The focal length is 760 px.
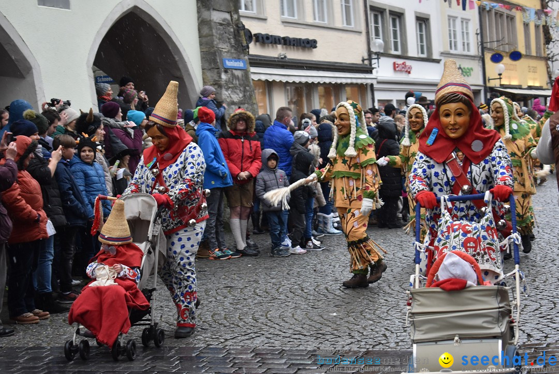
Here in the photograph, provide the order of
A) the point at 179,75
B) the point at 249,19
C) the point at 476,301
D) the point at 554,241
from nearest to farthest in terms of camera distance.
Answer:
the point at 476,301 → the point at 554,241 → the point at 179,75 → the point at 249,19

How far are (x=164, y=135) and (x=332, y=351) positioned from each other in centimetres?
246

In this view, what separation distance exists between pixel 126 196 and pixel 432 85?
83.2ft

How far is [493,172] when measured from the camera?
19.0 feet

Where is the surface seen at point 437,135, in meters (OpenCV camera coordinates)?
(1.22, -0.40, 5.89)

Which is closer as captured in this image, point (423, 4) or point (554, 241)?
point (554, 241)

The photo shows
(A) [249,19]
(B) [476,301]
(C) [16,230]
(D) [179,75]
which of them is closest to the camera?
(B) [476,301]

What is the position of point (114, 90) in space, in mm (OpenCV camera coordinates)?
(-4101, -2394, 18828)

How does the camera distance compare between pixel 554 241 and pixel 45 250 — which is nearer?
pixel 45 250

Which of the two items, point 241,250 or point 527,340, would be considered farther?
point 241,250

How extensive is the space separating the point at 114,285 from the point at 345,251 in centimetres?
576

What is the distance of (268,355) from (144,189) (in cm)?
203

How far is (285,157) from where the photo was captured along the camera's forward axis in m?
12.5

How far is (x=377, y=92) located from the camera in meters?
26.8

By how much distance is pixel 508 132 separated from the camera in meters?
10.4

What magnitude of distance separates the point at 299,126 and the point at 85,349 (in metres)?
9.70

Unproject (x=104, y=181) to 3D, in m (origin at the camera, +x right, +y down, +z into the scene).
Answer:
(-2.13, -0.07, 9.27)

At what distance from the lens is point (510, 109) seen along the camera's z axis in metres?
10.6

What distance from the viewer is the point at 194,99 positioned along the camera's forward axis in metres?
15.9

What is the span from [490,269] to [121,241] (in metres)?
3.01

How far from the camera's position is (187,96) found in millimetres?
15961

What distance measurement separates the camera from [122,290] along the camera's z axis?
19.9 feet

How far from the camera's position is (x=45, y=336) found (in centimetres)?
721
